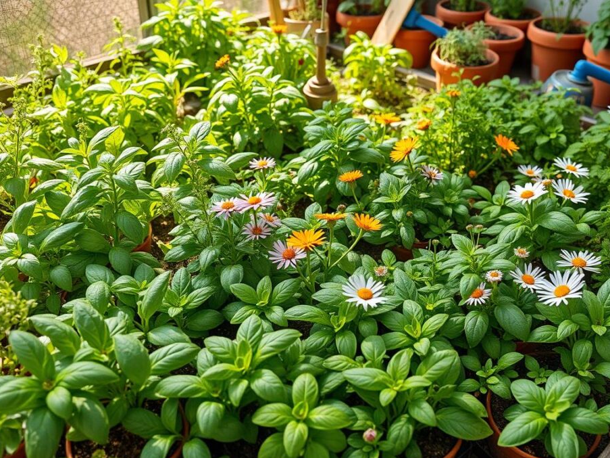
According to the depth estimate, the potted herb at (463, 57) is 2.2 m from the camera.
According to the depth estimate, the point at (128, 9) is 2.2 m from the camera.
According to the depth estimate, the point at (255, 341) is 1.4 m from the camera.
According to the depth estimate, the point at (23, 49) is 2.0 m from the camera.
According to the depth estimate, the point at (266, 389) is 1.4 m from the camera.
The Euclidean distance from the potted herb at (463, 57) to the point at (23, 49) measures 1.0 m.
